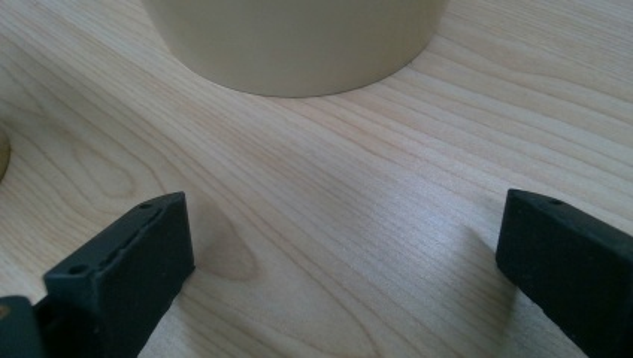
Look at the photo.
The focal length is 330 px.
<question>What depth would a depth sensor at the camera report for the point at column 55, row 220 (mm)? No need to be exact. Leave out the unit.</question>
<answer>102</answer>
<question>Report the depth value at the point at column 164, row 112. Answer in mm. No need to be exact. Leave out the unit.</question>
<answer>122</answer>
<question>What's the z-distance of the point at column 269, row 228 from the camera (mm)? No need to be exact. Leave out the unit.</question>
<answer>101</answer>
